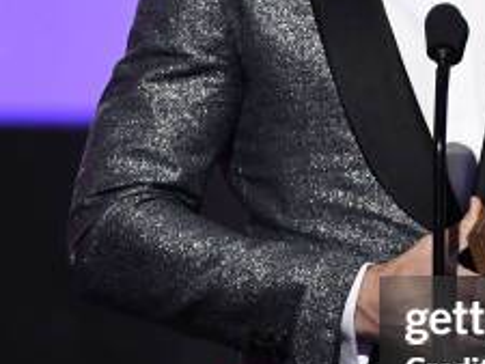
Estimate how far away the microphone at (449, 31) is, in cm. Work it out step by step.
Edge pixels: (447, 3), (447, 66)
True span parallel to the image plane ~ 5.2 cm
Span in the image = 66 - 3 = 63 px
Focal length ~ 7580 px
Distance from the camera = focal length * true span / span in the image = 7580 * 5.2 / 63 = 625.7 cm
